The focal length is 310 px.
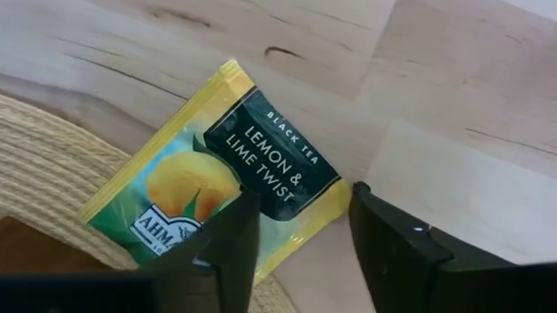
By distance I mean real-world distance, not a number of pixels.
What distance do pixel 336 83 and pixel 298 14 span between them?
0.03 m

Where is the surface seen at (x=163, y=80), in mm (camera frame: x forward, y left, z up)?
(107, 40, 27)

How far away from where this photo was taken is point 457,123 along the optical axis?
0.338 ft

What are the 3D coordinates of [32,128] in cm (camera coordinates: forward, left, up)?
(11.2, 9.0, 1.0)

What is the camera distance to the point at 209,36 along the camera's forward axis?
10.3 cm

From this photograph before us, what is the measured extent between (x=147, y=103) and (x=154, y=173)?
2.5 centimetres

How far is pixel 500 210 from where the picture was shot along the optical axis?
0.358ft

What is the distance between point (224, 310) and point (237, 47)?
0.08 meters

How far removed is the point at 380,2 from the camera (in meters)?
0.10

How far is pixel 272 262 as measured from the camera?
0.12 metres

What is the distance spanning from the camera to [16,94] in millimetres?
113

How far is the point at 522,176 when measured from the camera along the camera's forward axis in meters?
0.11

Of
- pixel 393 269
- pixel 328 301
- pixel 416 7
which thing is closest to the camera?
pixel 393 269

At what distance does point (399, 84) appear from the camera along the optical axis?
102 millimetres

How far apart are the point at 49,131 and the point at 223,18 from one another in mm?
76

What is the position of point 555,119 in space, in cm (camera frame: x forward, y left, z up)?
(10.0, -9.2, 1.2)

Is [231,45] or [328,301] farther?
[328,301]

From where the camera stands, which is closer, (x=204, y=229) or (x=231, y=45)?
(x=204, y=229)

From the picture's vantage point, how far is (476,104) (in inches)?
3.98

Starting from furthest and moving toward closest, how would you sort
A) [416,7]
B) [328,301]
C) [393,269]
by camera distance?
[328,301]
[416,7]
[393,269]

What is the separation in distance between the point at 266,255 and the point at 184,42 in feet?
0.27

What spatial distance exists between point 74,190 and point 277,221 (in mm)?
79

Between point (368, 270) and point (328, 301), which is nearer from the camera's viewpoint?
point (368, 270)
